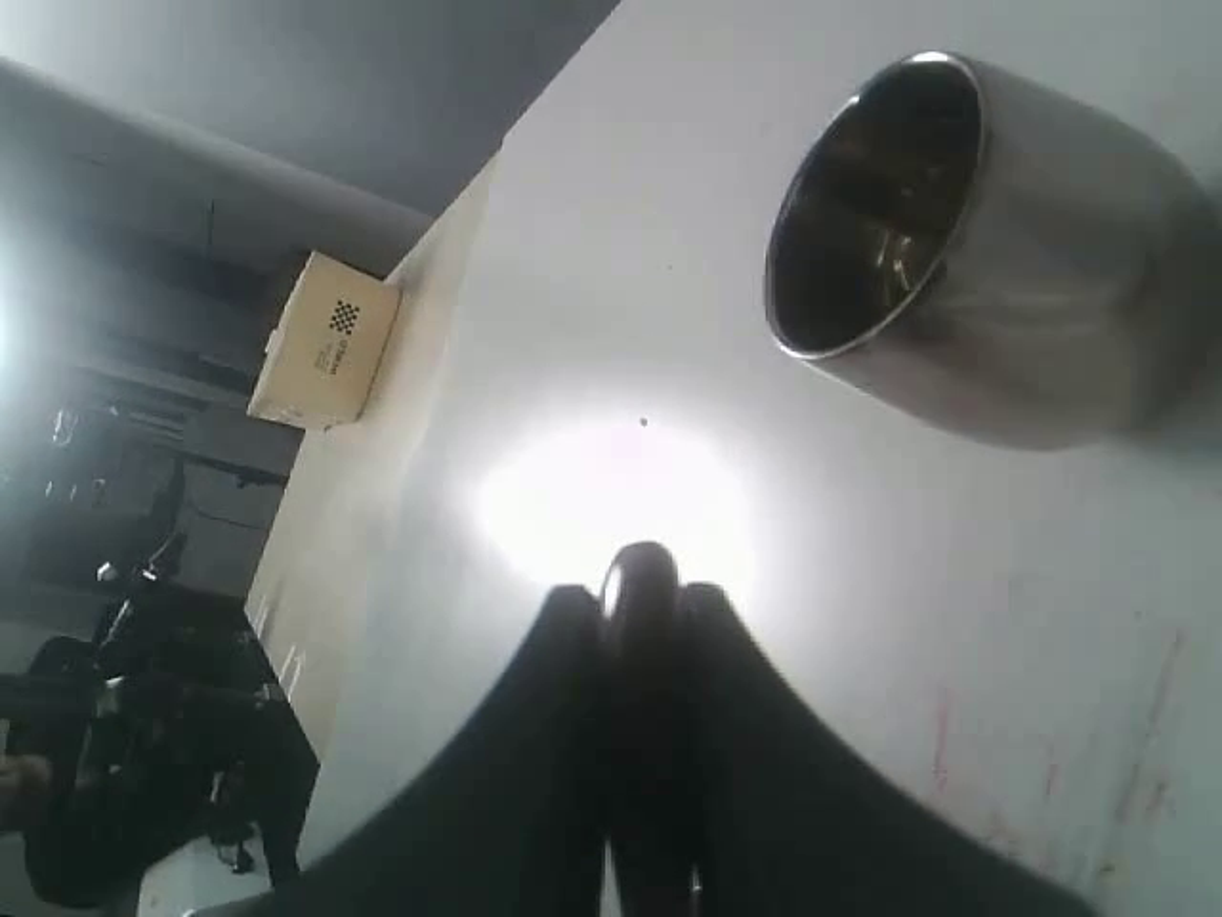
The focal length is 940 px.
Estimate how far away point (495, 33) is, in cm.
132.6
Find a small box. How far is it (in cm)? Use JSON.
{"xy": [329, 346], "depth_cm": 148.4}
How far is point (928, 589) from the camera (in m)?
0.257
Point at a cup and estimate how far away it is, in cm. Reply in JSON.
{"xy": [993, 251], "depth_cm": 17.7}
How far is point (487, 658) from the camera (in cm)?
55.2
